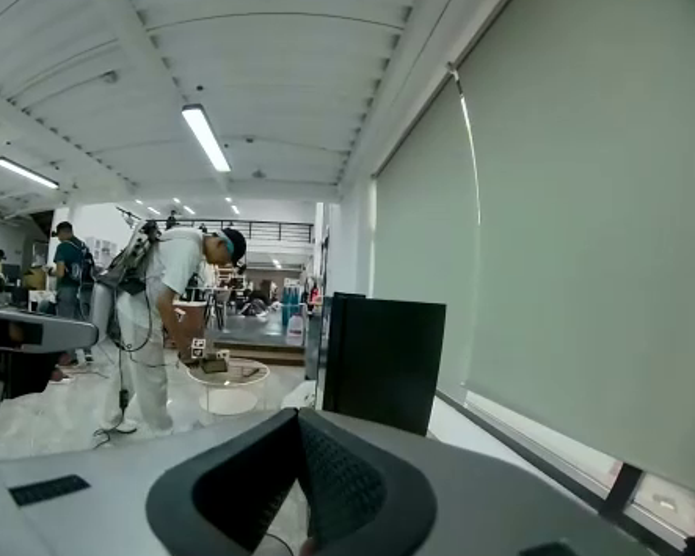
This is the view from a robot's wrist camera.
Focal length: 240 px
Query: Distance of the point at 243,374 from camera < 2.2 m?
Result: Yes
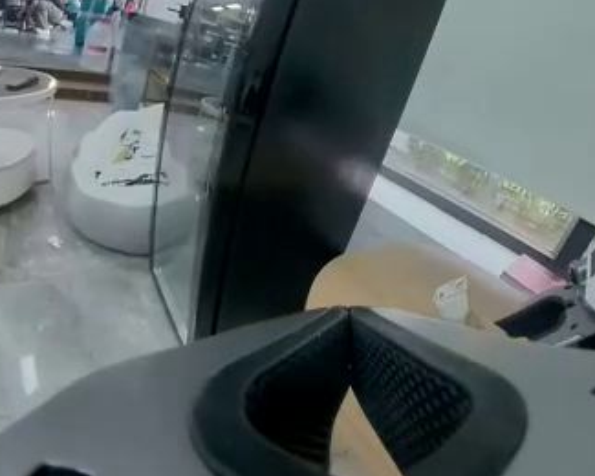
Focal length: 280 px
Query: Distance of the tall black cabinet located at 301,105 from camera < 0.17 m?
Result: No
